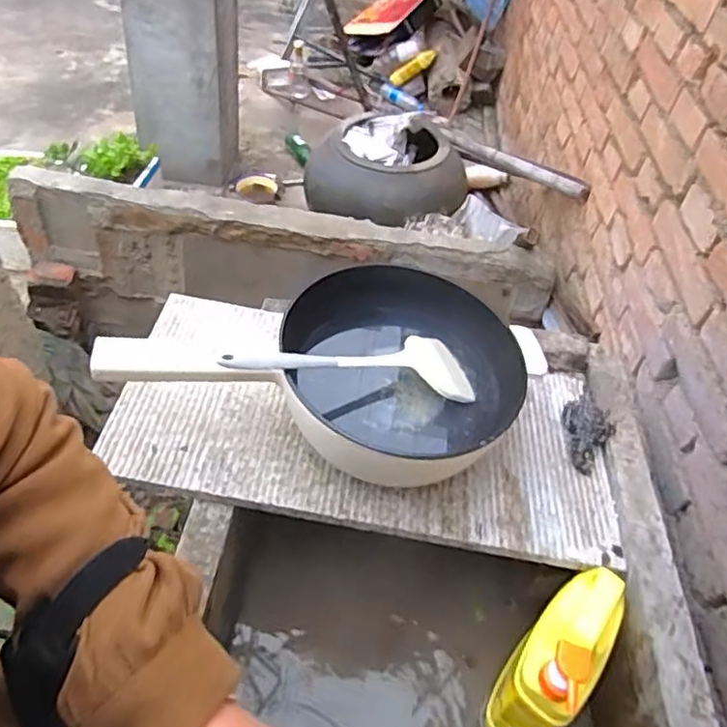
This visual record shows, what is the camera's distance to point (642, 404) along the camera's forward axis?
964 mm

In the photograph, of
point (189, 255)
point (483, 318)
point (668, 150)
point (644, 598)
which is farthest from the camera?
point (189, 255)

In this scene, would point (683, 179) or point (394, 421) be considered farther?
point (683, 179)

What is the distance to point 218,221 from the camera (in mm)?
1262

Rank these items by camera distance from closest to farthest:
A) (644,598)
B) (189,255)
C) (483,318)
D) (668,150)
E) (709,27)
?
(644,598) → (483,318) → (709,27) → (668,150) → (189,255)

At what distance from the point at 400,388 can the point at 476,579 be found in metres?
0.30

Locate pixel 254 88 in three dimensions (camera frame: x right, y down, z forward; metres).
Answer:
(-0.458, -1.161, 2.429)

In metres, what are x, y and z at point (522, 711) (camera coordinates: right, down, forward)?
(0.154, 0.330, 0.678)

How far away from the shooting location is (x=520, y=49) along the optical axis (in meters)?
2.01

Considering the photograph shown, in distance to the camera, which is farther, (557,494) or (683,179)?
(683,179)

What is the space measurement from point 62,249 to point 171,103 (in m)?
0.69

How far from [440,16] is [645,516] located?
2419 millimetres

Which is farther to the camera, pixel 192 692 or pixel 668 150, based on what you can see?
pixel 668 150

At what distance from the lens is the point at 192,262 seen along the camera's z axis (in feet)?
4.51

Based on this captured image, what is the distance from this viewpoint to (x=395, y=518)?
70.5 cm

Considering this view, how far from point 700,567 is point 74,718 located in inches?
28.22

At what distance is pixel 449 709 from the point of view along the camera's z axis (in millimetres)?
793

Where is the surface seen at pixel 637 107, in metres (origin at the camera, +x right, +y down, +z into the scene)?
(0.489, -0.461, 1.059)

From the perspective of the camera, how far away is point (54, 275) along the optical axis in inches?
53.45

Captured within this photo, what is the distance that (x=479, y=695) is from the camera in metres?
0.81

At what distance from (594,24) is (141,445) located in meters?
1.32

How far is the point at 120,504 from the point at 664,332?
2.648 ft

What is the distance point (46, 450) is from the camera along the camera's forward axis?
1.171ft
